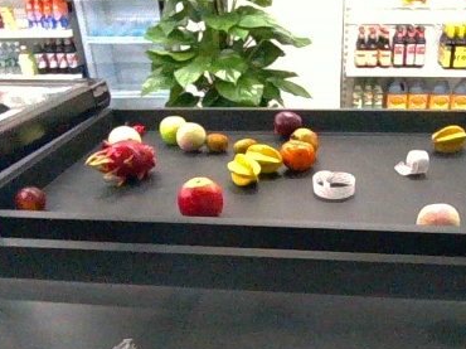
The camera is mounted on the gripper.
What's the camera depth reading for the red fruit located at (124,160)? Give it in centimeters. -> Approximately 121.0 cm
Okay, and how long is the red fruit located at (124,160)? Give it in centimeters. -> Approximately 14.2 cm
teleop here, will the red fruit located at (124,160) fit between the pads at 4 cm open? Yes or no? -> No
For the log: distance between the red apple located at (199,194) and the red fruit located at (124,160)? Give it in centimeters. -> Approximately 29.3 cm
